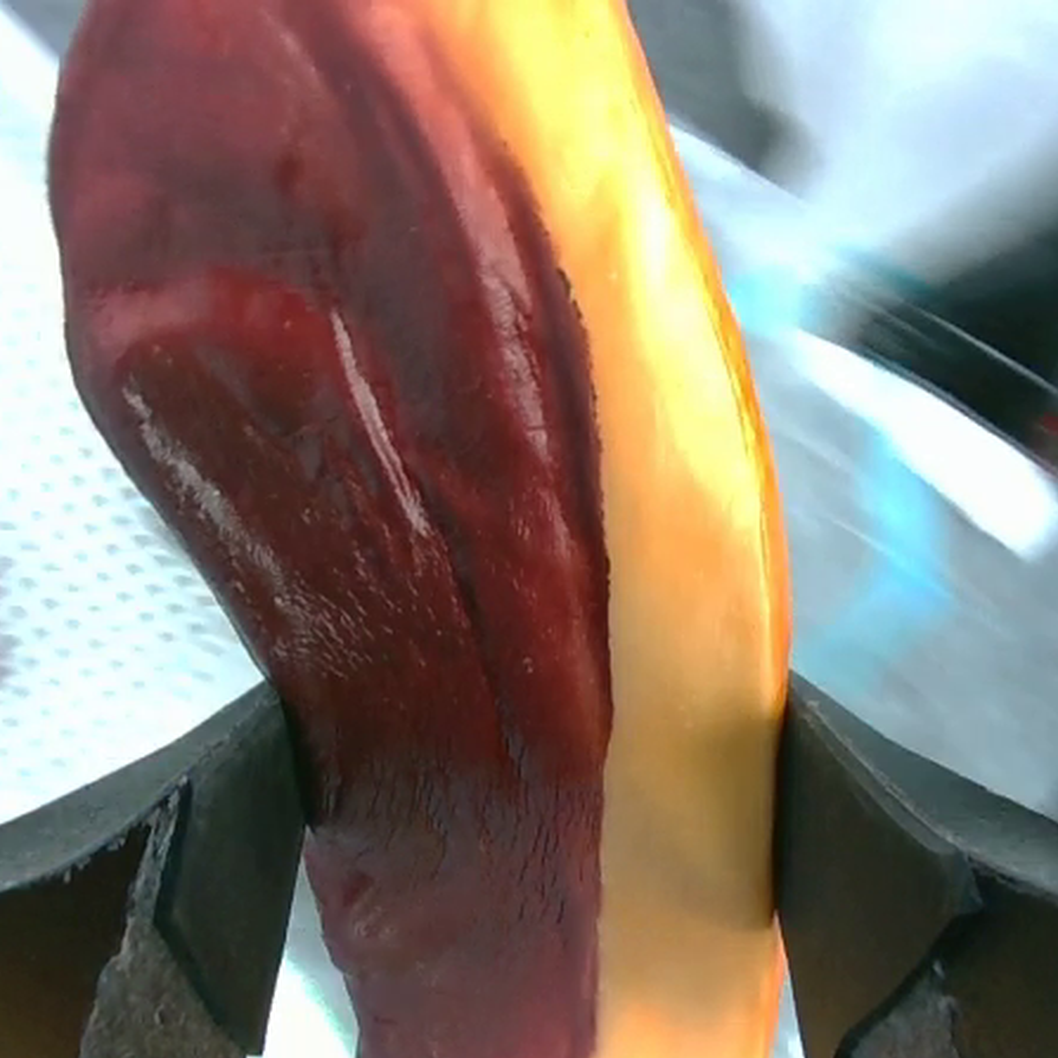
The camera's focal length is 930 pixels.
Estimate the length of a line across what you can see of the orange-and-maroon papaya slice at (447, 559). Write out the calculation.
True span ~ 7.5 cm
Opposite edges: (231, 613), (773, 478)
Span in pixels = sqrt((773 - 231)**2 + (613 - 478)**2) = 559 px
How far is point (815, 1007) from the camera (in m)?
0.114
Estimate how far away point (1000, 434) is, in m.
0.268
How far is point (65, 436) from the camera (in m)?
0.383
